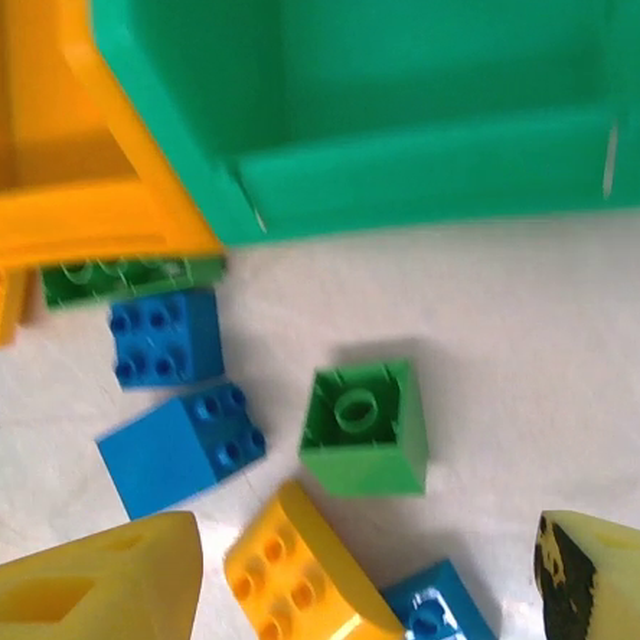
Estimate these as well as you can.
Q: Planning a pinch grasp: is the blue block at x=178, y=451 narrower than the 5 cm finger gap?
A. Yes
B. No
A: A. Yes
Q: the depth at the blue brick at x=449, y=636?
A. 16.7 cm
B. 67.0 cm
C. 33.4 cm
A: A. 16.7 cm
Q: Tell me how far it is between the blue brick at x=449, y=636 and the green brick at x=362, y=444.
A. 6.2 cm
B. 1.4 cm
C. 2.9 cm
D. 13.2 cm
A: A. 6.2 cm
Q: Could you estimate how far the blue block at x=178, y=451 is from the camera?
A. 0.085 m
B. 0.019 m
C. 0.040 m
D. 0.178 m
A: D. 0.178 m
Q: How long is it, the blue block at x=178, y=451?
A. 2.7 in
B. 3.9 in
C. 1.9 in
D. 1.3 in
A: C. 1.9 in
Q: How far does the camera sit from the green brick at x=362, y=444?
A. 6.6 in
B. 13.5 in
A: A. 6.6 in
